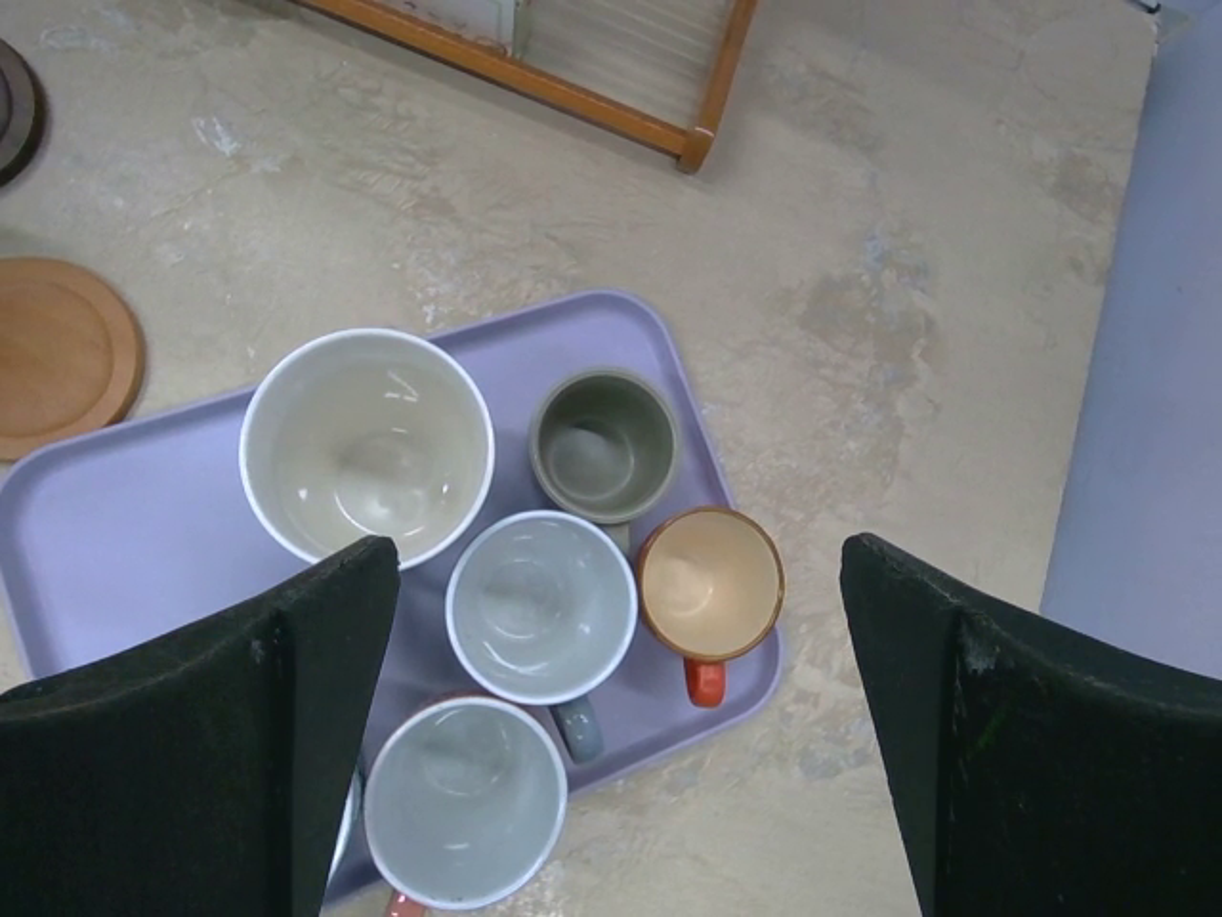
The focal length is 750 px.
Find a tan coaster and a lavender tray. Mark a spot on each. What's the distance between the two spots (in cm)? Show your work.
Tan coaster: at (69, 335), depth: about 32.5 cm
Lavender tray: at (134, 535), depth: about 32.1 cm
Gap in the image plane: about 9.3 cm
Depth gap = 32.5 - 32.1 = 0.4 cm
Distance = sqrt(gap in the image plane^2 + depth gap^2) = sqrt(9.3^2 + 0.4^2) = 9.3 cm
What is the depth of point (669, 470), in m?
0.326
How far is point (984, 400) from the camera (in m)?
0.427
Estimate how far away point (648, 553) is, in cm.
31.2
